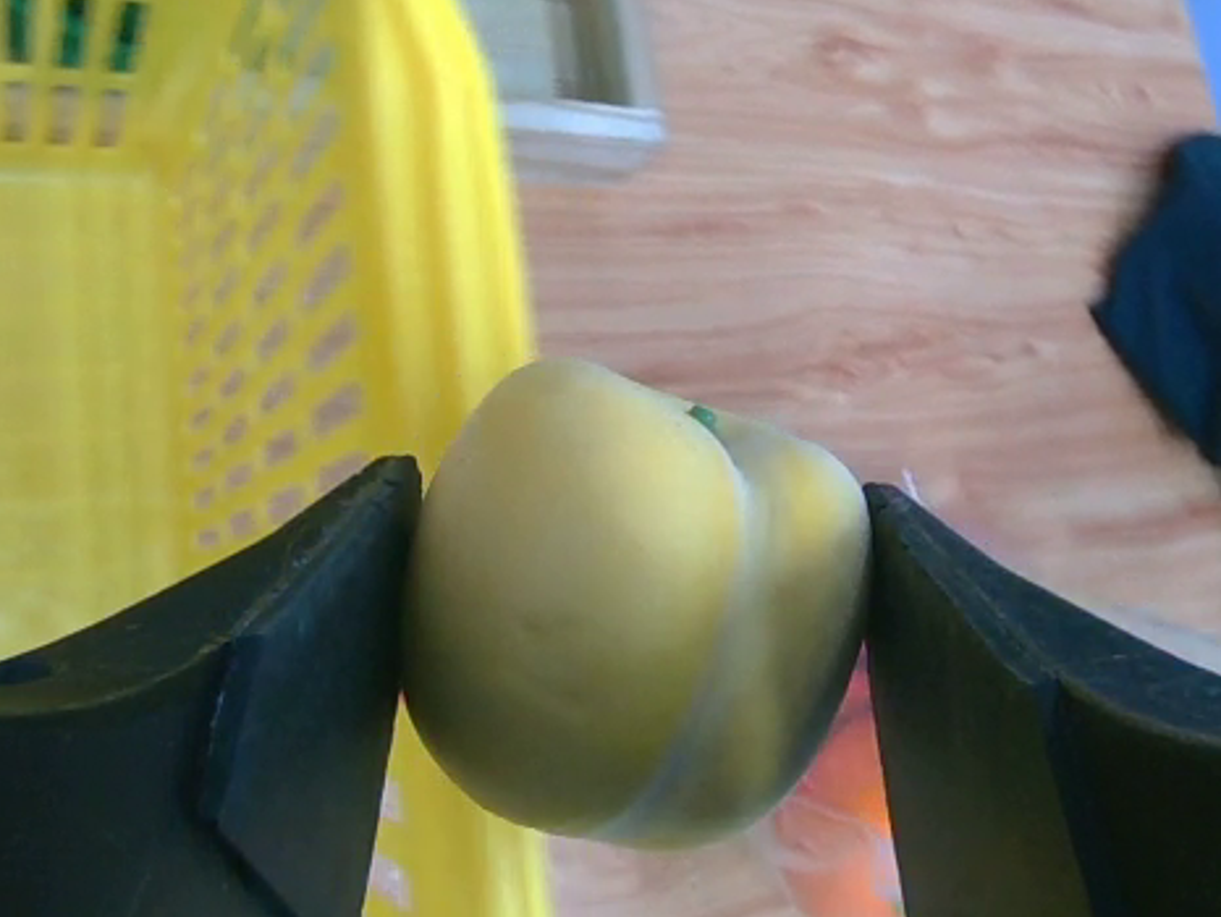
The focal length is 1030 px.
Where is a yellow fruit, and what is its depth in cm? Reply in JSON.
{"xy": [638, 585], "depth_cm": 10.9}
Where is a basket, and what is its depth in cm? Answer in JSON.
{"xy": [142, 87], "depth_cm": 34.6}
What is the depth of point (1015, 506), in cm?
57.4
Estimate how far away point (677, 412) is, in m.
0.123
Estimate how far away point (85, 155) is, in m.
0.377
